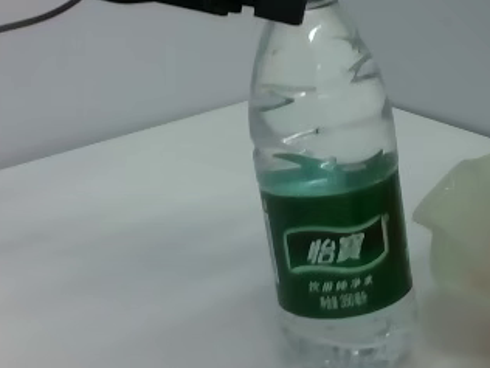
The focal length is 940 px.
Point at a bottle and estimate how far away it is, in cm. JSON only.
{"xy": [321, 111], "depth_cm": 36.6}
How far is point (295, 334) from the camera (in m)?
0.400
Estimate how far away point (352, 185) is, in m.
0.369
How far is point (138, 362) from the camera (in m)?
0.459
